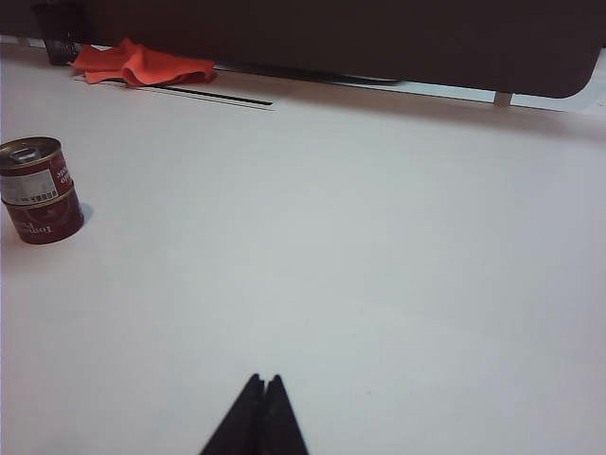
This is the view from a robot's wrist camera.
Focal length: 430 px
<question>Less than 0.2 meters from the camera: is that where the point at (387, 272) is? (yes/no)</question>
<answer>No</answer>
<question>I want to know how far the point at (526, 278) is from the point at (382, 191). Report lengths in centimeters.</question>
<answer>Roughly 16.0 centimeters.</answer>
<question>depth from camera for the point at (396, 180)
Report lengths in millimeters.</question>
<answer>457 millimeters.</answer>
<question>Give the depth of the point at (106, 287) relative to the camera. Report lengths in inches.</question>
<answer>About 12.6 inches.</answer>
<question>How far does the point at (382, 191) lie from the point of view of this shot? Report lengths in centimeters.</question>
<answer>Somewhere near 43.8 centimeters.</answer>
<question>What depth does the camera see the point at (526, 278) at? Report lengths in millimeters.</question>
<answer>329 millimeters from the camera.</answer>
